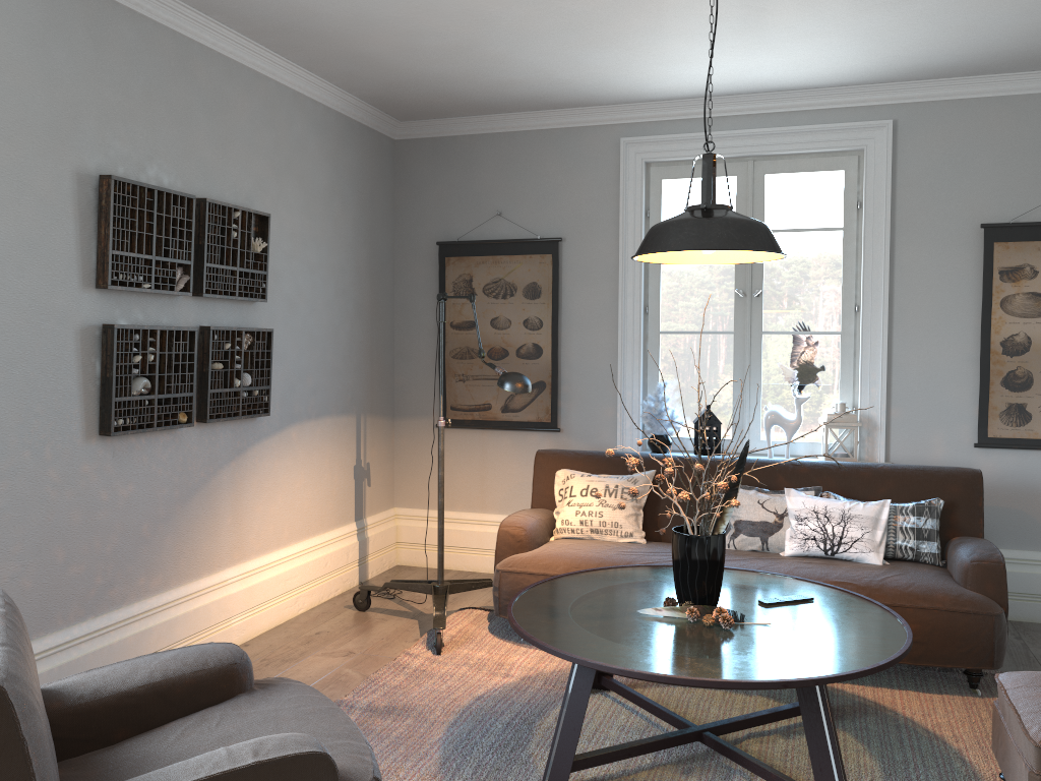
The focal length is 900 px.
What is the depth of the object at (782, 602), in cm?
314.7
